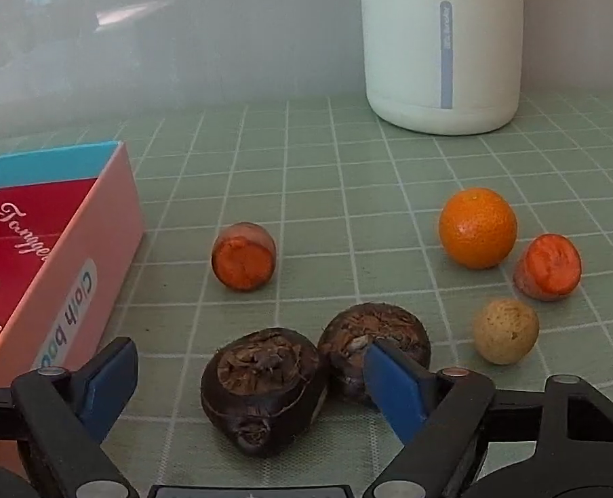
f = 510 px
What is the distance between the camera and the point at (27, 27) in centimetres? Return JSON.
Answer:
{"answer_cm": 42.7}
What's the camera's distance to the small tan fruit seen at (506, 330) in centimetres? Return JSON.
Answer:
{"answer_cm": 17.5}
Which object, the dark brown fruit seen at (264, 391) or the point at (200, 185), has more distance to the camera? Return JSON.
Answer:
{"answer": "point at (200, 185)"}
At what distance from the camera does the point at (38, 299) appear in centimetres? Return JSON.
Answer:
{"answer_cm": 15.9}
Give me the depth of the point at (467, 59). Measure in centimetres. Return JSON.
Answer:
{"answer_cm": 32.6}
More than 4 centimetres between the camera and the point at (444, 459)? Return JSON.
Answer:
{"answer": true}
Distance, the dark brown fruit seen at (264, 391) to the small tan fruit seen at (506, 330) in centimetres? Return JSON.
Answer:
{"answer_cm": 9.0}
